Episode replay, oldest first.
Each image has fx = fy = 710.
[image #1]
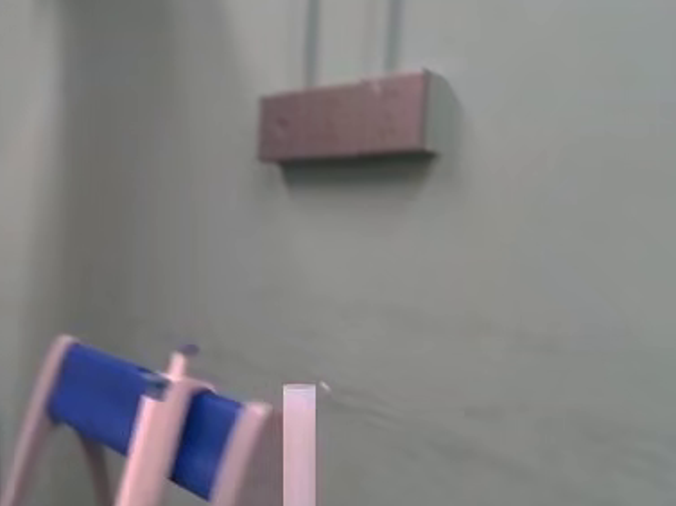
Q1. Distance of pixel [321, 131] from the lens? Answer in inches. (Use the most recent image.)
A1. 34.6 inches

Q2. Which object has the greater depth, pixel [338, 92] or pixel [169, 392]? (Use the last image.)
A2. Pixel [338, 92]

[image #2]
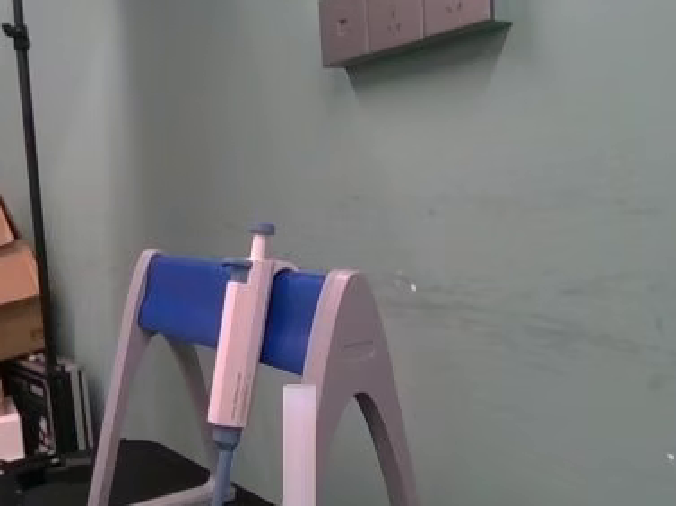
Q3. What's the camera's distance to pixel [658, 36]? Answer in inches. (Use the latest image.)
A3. 26.7 inches

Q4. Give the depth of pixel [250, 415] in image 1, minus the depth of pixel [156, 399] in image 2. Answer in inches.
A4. -41.9 inches

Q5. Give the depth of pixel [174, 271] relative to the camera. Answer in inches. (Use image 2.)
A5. 24.6 inches

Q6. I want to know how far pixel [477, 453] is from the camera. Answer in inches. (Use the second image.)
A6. 33.9 inches

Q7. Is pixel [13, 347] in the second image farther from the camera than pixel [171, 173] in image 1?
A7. Yes

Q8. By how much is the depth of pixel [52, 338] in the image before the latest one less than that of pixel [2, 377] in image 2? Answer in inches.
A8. 18.4 inches

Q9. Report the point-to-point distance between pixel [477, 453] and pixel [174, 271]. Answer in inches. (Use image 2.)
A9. 17.8 inches

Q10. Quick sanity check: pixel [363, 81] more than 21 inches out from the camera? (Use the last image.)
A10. Yes

